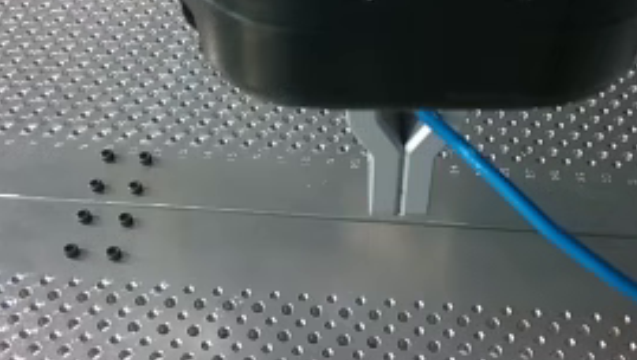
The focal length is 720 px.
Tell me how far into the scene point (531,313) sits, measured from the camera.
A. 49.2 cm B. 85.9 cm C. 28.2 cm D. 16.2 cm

A

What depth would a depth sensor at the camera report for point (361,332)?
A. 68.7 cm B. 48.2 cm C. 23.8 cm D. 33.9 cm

B

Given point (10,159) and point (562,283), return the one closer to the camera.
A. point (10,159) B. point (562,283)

B

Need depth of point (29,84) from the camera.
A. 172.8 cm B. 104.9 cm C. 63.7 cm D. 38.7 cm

C

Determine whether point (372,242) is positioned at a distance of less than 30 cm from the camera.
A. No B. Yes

A

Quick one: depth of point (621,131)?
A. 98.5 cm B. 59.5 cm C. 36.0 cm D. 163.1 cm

B

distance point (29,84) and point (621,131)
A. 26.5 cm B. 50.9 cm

B

